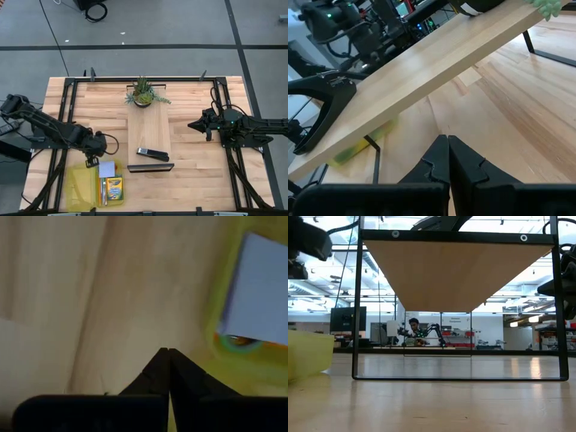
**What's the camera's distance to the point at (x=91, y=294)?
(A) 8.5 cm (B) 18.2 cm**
B

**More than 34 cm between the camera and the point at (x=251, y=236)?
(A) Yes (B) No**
B

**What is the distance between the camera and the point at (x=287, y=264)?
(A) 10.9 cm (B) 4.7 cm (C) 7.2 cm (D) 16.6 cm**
D

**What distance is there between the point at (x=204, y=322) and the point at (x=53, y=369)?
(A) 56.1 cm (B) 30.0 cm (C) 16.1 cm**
C

